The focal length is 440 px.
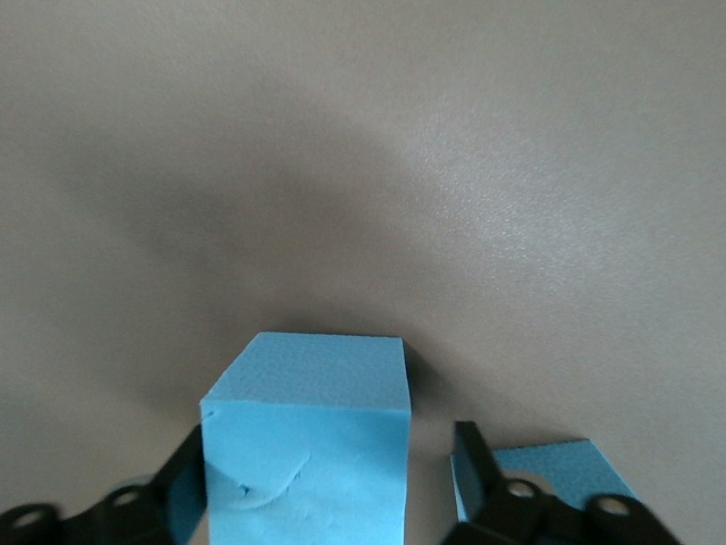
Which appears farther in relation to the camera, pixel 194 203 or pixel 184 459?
pixel 194 203

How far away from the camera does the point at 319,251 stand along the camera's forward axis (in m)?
0.17

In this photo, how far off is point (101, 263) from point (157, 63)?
0.08 metres

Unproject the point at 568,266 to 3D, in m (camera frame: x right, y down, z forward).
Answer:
(0.075, -0.003, 0.162)

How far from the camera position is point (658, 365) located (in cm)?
16.8

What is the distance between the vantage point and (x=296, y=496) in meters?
0.12

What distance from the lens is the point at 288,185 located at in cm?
16.2

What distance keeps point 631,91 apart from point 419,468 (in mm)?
161

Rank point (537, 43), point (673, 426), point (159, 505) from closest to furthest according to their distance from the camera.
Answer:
point (159, 505), point (537, 43), point (673, 426)

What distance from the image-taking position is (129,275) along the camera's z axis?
172 millimetres

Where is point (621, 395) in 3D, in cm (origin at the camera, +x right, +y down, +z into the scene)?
(10.0, 4.8, 17.1)

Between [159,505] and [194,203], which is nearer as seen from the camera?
[159,505]

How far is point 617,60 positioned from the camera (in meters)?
0.15

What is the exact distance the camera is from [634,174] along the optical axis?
15.5cm

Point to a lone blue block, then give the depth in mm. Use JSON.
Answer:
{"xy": [306, 442], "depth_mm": 120}

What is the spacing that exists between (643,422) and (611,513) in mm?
95

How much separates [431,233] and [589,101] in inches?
2.77

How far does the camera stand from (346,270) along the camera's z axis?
0.548 feet
